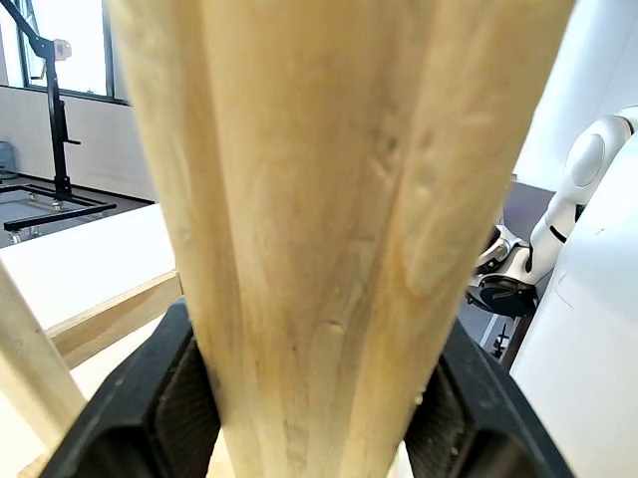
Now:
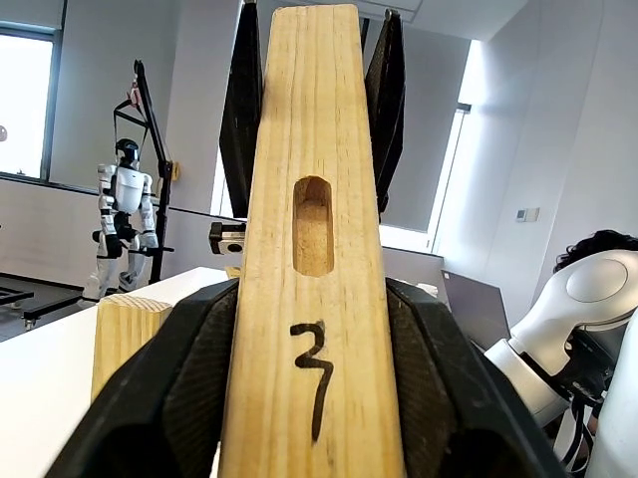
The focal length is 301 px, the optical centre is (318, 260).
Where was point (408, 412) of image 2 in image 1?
on the gripper
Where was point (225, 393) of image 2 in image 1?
on the gripper
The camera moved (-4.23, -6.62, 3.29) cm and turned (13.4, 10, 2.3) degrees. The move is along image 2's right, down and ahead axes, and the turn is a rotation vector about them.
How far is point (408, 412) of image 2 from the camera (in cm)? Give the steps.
Same point in image 1: it moves with the camera, so can't triangulate
Estimated depth ≈ 6.8 cm
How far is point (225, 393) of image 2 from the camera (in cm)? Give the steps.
Same point in image 1: it moves with the camera, so can't triangulate
Estimated depth ≈ 7.0 cm
